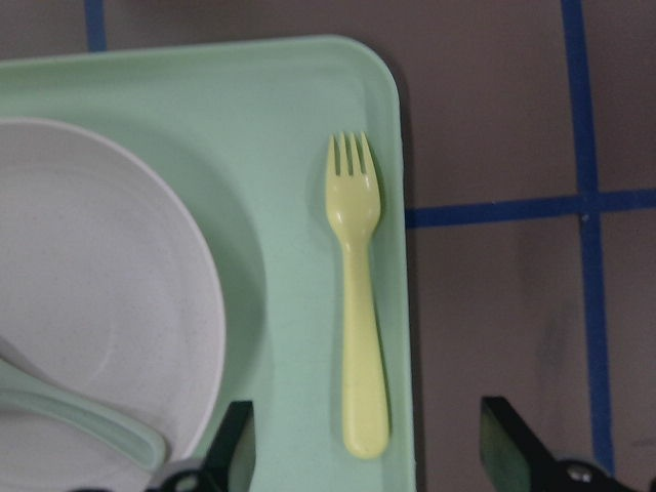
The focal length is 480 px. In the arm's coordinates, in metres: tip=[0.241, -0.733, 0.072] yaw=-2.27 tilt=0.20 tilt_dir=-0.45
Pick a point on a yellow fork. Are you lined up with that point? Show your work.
Yellow fork: pixel (352, 183)
Going straight down, the gripper lands at: (363, 381)
Error right in the image ~ -0.003 m
Error up in the image ~ 0.094 m
Image right, in the arm's axes = (cos(yaw), sin(yaw)) = (cos(-2.27), sin(-2.27)) = (-0.644, -0.765)
Image up, in the arm's axes = (-sin(yaw), cos(yaw)) = (0.765, -0.644)
Move = error right * image right + error up * image up = -0.003 * (-0.644, -0.765) + 0.094 * (0.765, -0.644) = (0.074, -0.058) m
Target = tip + move = (0.241, -0.733) + (0.074, -0.058) = (0.315, -0.791) m
Length of the move = sqrt(0.074**2 + (-0.058)**2) = 0.094 m
Lined up (within 0.02 m)? 0.094 >= 0.02, so no
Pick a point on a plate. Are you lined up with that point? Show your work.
Plate: pixel (113, 315)
Going straight down, the gripper lands at: (363, 381)
Error right in the image ~ -0.122 m
Error up in the image ~ 0.033 m
Image right, in the arm's axes = (cos(yaw), sin(yaw)) = (cos(-2.27), sin(-2.27)) = (-0.644, -0.765)
Image up, in the arm's axes = (-sin(yaw), cos(yaw)) = (0.765, -0.644)
Move = error right * image right + error up * image up = -0.122 * (-0.644, -0.765) + 0.033 * (0.765, -0.644) = (0.104, 0.072) m
Target = tip + move = (0.241, -0.733) + (0.104, 0.072) = (0.345, -0.661) m
Length of the move = sqrt(0.104**2 + 0.072**2) = 0.126 m
Lined up (within 0.02 m)? 0.126 >= 0.02, so no
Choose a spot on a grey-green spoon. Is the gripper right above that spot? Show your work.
Grey-green spoon: pixel (24, 392)
Going straight down, the gripper lands at: (363, 381)
Error right in the image ~ -0.166 m
Error up in the image ~ -0.003 m
Image right, in the arm's axes = (cos(yaw), sin(yaw)) = (cos(-2.27), sin(-2.27)) = (-0.644, -0.765)
Image up, in the arm's axes = (-sin(yaw), cos(yaw)) = (0.765, -0.644)
Move = error right * image right + error up * image up = -0.166 * (-0.644, -0.765) + (-0.003) * (0.765, -0.644) = (0.105, 0.129) m
Target = tip + move = (0.241, -0.733) + (0.105, 0.129) = (0.346, -0.604) m
Length of the move = sqrt(0.105**2 + 0.129**2) = 0.166 m
Lined up (within 0.02 m)? 0.166 >= 0.02, so no
